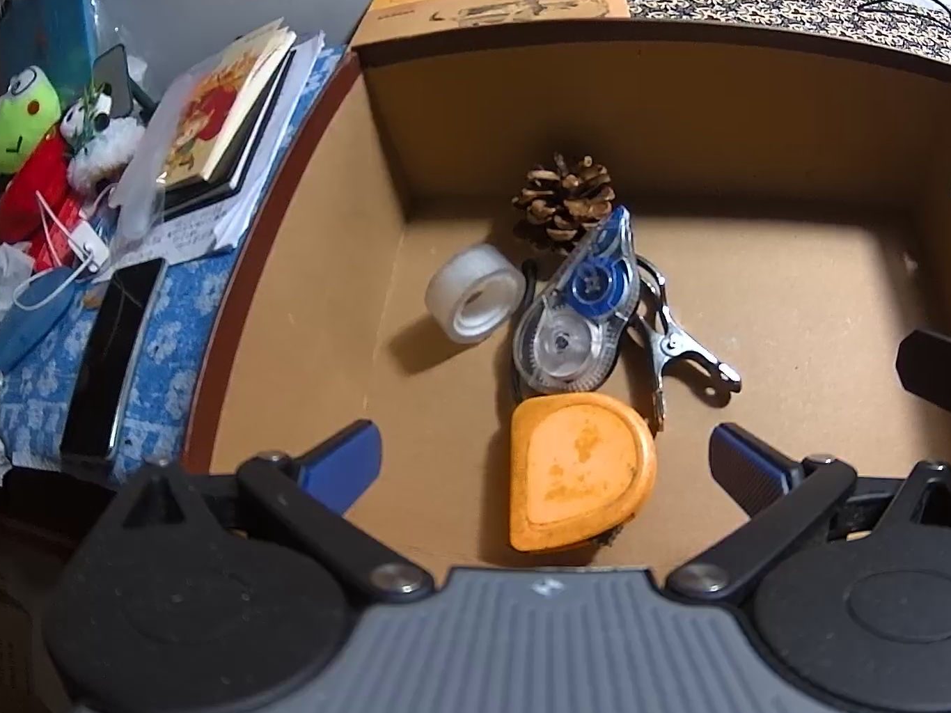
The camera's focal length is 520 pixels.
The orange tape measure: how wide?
roughly 0.056 metres

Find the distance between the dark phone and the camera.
0.269 metres.

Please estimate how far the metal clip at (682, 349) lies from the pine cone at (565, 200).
I get 0.089 metres.

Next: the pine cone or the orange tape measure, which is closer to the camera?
The nearer one is the orange tape measure.

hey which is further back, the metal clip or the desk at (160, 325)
That's the desk.

